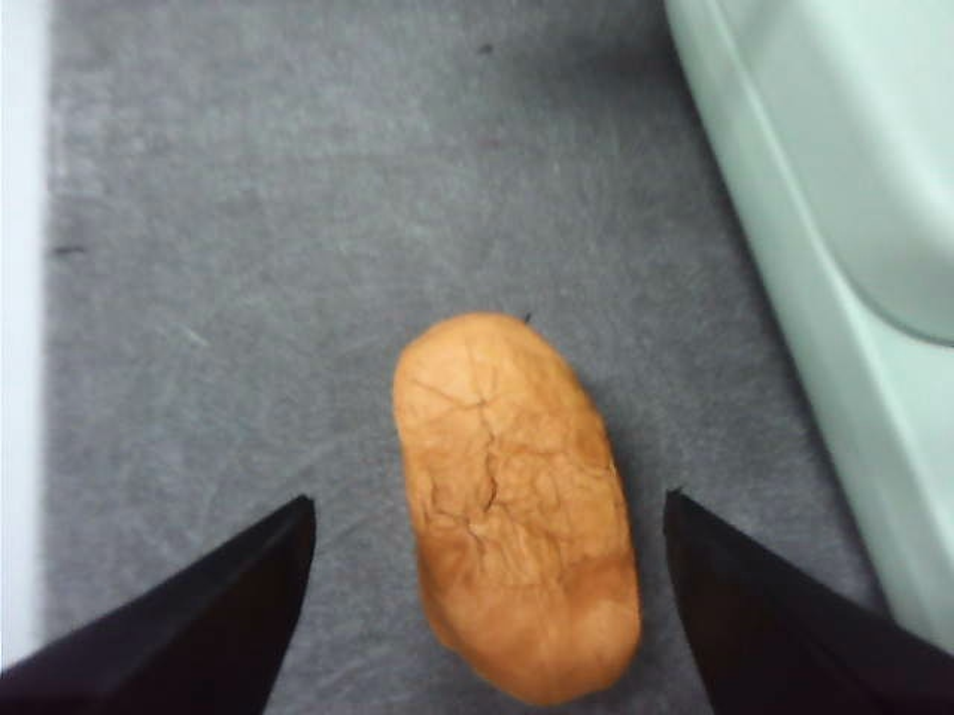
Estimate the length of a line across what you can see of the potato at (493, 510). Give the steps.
Physical size ≈ 4.7 cm
Endpoints: (411, 523), (622, 492)
Apparent size = √((622 − 411)² + (523 − 492)²) = 213 px
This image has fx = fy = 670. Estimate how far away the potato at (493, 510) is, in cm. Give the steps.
Depth = focal length × physical size / apparent size = 670 × 4.7 / 213 = 14.8 cm
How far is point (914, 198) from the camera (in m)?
0.138
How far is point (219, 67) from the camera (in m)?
0.236
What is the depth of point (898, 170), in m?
0.140
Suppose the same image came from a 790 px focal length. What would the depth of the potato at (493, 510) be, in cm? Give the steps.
Depth = focal length × physical size / apparent size = 790 × 4.7 / 213 = 17.4 cm
